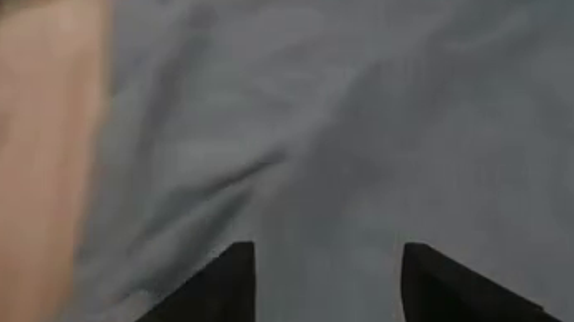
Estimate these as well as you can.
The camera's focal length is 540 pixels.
Say the depth of pixel x=541, y=4. I need it in metres. Answer: Depth: 0.232 meters.
How far away does pixel x=559, y=296 sit from the point where this was shot, in metres? Answer: I'd estimate 0.171 meters.
What depth would a depth sensor at the camera report for pixel x=281, y=206, in metres? Answer: The depth is 0.222 meters.
